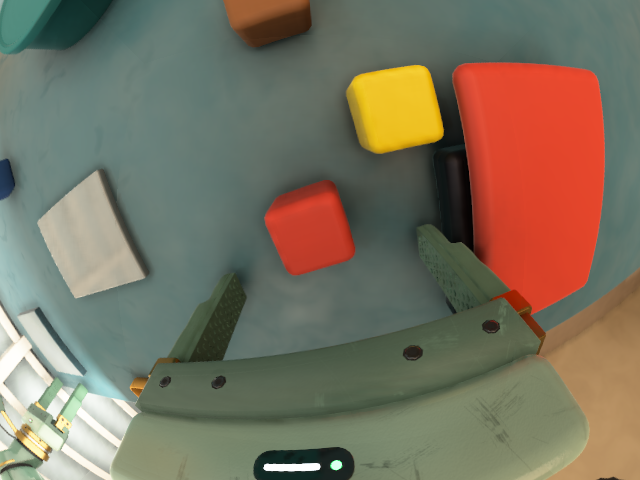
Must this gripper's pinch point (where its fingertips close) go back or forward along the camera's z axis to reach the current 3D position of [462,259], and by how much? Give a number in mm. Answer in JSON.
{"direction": "back", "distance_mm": 52}

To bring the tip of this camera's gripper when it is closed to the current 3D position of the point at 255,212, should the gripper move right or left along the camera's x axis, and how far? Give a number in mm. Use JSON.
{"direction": "left", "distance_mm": 41}

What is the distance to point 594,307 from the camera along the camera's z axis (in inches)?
54.09

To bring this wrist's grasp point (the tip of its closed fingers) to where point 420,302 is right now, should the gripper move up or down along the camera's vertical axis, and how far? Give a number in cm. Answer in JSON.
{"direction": "down", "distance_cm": 2.9}

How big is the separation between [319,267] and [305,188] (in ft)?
0.13

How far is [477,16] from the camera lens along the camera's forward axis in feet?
0.31

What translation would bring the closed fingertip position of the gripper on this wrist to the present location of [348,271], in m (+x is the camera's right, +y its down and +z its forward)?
(0.014, 0.005, 0.009)

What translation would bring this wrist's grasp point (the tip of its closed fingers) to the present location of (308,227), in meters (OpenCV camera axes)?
(-0.009, -0.020, -0.040)

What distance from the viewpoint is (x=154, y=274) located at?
6.48 inches

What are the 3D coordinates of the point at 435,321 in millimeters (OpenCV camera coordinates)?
(30, 21, 60)

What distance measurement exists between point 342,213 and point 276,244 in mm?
33

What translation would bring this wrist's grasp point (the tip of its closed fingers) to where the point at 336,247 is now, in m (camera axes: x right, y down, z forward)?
(0.004, -0.012, -0.036)

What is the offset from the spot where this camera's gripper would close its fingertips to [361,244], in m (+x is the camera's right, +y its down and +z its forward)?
(0.021, -0.012, 0.002)

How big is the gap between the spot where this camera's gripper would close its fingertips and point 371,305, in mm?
48

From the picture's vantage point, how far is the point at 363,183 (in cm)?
13.9

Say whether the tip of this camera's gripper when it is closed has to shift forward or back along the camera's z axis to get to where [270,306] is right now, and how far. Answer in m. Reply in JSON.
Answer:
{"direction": "forward", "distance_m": 0.021}

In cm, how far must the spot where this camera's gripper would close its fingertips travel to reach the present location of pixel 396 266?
4.5

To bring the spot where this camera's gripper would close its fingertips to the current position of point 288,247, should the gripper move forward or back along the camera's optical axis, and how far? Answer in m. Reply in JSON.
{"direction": "back", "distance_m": 0.036}

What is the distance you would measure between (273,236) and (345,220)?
0.107 ft

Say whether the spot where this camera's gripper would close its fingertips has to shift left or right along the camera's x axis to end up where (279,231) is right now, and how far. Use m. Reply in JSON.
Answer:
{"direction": "left", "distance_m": 0.022}
